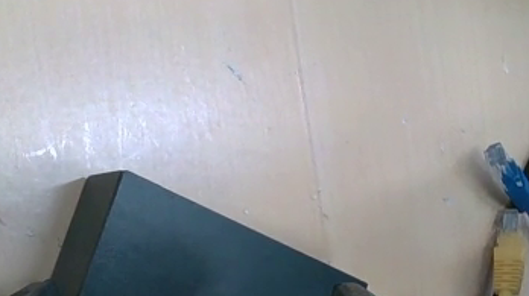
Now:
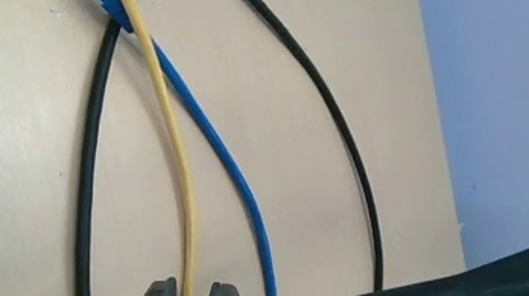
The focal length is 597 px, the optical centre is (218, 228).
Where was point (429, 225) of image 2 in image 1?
out of view
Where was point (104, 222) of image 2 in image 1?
out of view
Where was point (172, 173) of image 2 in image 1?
out of view
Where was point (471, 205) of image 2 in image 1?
out of view
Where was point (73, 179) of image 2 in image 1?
out of view
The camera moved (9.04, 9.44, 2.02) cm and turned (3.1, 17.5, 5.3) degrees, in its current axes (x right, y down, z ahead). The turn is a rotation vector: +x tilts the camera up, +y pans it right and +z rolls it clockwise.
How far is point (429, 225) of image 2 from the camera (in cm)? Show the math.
In image 1: out of view, so can't triangulate
Depth ≈ 61.9 cm
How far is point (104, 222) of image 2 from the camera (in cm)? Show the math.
In image 1: out of view, so can't triangulate
Depth ≈ 27.9 cm
